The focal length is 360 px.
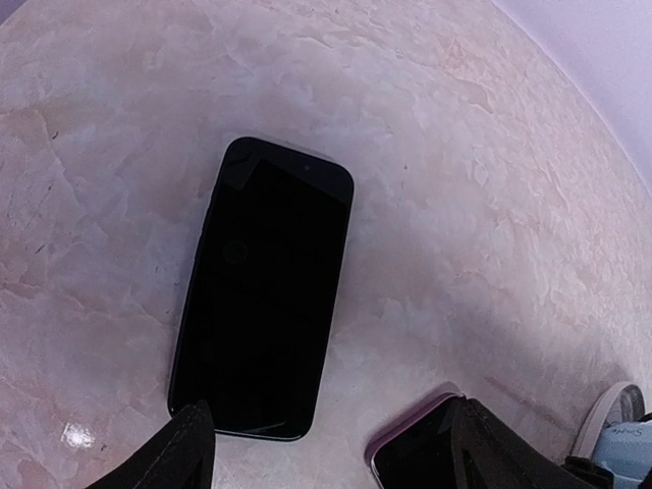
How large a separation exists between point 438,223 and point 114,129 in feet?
0.661

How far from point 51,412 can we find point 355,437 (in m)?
0.160

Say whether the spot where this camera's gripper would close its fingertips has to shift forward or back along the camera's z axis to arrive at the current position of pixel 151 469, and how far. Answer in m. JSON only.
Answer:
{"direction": "back", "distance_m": 0.035}

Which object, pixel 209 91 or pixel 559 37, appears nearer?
pixel 209 91

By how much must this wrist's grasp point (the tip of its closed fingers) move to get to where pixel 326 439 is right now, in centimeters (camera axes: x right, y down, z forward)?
(-0.2, 5.3, 7.9)

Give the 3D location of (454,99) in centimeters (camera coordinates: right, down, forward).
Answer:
(10.2, -11.6, 25.9)

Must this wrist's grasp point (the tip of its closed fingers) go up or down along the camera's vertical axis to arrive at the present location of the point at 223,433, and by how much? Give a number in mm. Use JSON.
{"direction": "down", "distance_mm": 40}

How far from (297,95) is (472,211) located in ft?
0.467

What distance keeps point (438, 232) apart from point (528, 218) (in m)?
0.105

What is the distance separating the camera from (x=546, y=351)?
0.250 m

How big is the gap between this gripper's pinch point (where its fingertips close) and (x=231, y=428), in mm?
83

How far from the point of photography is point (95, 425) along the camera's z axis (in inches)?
5.18

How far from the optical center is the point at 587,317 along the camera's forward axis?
0.283 meters

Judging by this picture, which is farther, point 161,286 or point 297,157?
point 297,157

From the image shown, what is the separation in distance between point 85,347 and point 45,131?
115 mm

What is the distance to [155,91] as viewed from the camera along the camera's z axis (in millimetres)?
172

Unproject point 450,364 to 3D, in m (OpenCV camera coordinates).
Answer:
(0.078, 0.075, 0.211)

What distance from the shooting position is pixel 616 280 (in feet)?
1.064

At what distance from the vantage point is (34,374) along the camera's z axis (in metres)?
0.124

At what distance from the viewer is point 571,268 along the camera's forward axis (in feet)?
0.928

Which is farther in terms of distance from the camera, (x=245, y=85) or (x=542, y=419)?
(x=542, y=419)

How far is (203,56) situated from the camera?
0.186 metres

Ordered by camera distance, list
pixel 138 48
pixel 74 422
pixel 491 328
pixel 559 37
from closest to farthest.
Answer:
pixel 74 422 < pixel 138 48 < pixel 491 328 < pixel 559 37

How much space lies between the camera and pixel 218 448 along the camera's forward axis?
15.2cm

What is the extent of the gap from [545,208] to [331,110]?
21.0 centimetres

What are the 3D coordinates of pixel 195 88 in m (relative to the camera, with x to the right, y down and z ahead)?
(-0.075, -0.089, 0.181)

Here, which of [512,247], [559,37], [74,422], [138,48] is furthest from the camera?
[559,37]
